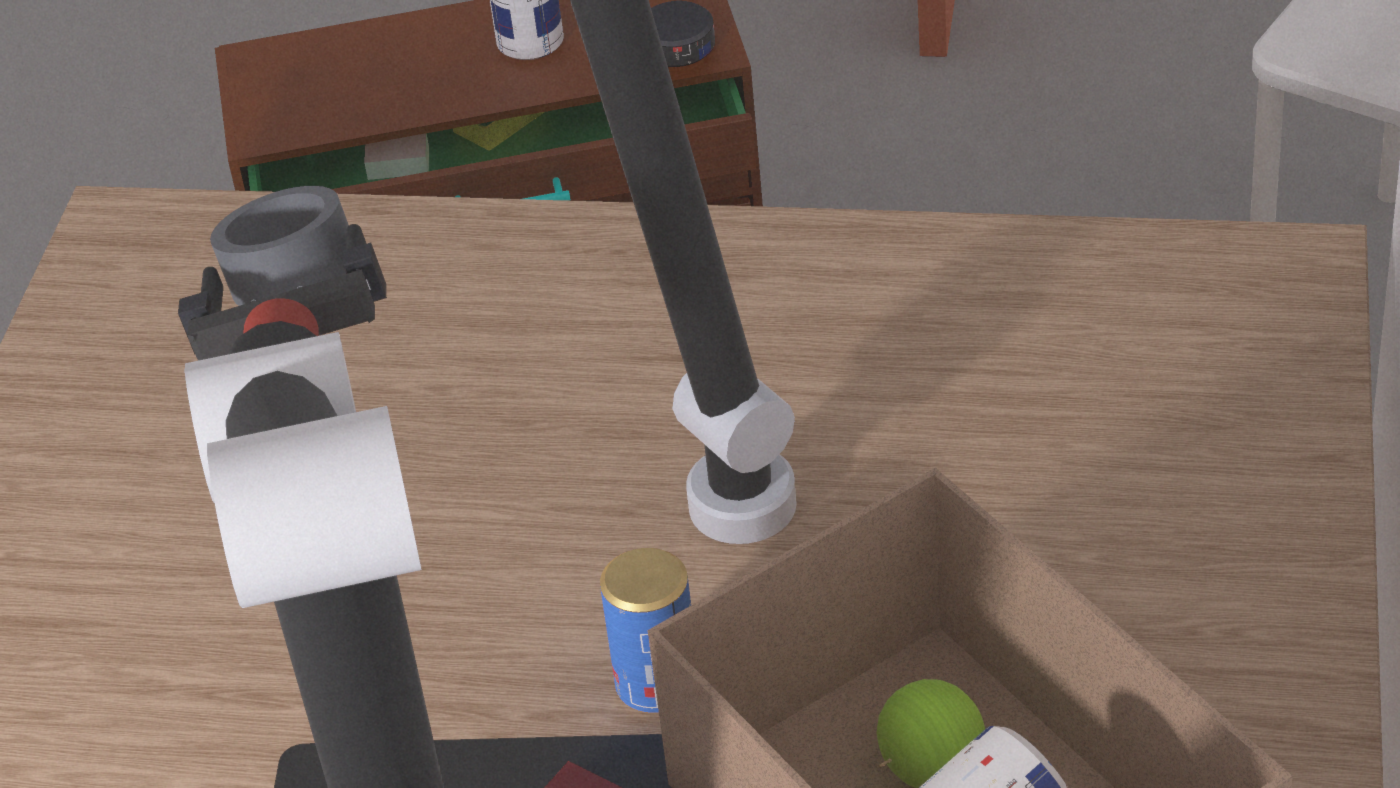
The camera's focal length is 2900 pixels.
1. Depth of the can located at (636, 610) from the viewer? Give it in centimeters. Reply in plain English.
The camera is 215 cm from the can located at (636, 610).
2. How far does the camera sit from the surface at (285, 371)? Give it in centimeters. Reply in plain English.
About 185 cm.
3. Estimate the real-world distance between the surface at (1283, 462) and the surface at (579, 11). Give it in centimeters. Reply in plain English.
Best guess: 75 cm.
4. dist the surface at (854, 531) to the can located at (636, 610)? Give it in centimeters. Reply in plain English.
17 cm
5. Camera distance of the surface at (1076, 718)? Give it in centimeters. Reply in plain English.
Looks like 214 cm.
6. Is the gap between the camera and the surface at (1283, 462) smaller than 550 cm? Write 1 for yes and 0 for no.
1
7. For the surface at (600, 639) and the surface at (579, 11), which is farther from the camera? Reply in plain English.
The more distant is the surface at (600, 639).
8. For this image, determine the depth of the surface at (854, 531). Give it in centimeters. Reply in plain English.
214 cm, roughly.
